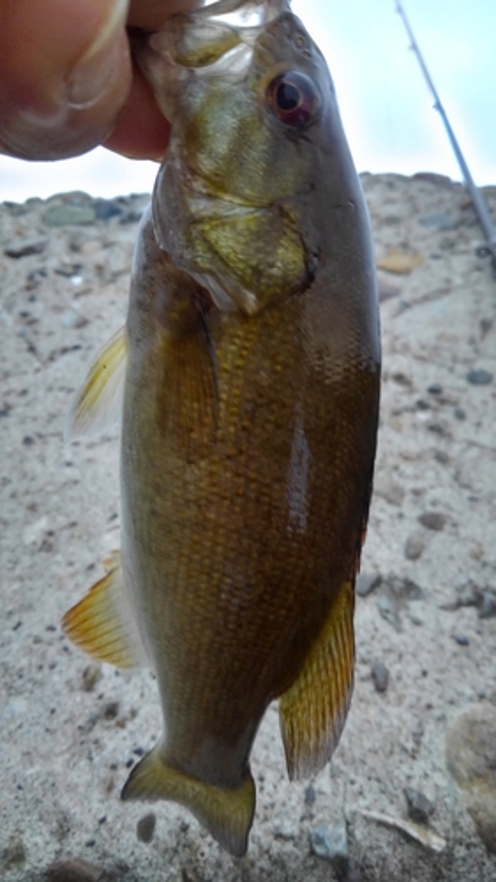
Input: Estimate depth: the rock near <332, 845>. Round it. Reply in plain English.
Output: Somewhere near 63 centimeters.
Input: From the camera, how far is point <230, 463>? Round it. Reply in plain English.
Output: The camera is 47 centimeters from point <230, 463>.
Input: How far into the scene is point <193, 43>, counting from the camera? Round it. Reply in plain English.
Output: Somewhere near 47 centimeters.
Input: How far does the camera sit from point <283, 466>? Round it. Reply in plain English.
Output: Approximately 47 centimeters.
